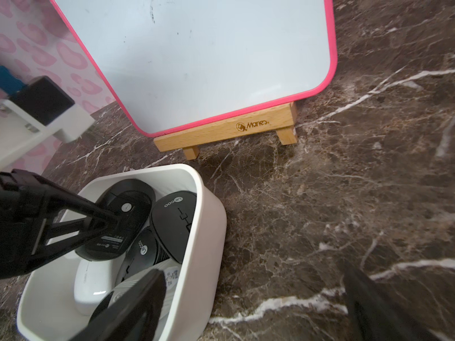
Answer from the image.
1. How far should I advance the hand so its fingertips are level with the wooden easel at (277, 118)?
Roughly 128 millimetres ahead of the tips.
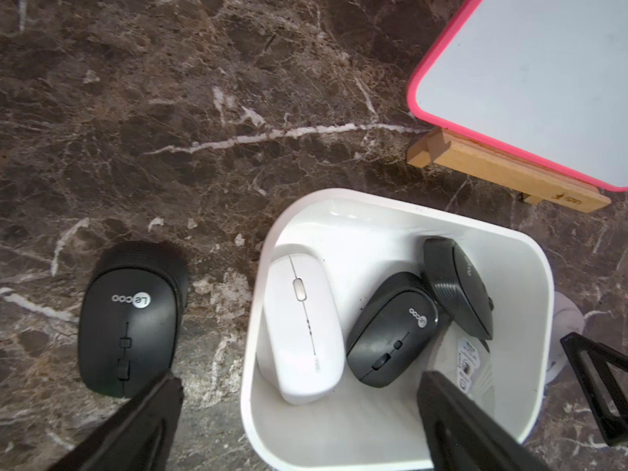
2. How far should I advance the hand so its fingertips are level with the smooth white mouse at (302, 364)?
Roughly 67 millimetres ahead of the tips.
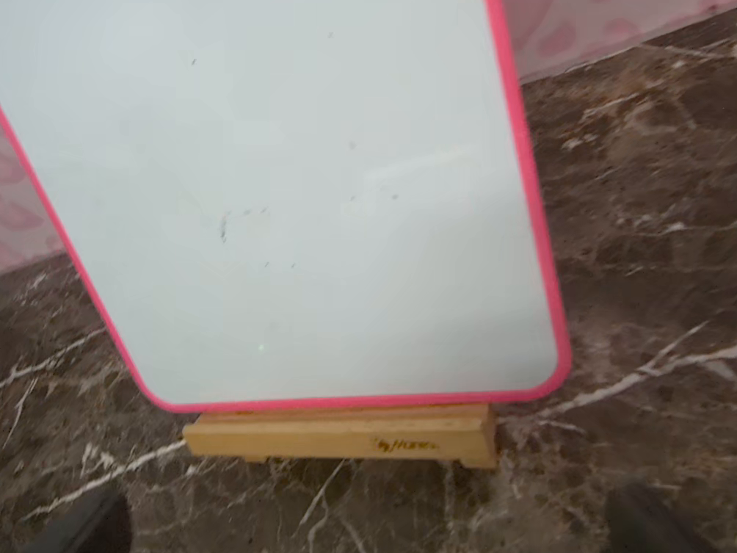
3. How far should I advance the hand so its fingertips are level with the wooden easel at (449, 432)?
Roughly 112 millimetres ahead of the tips.
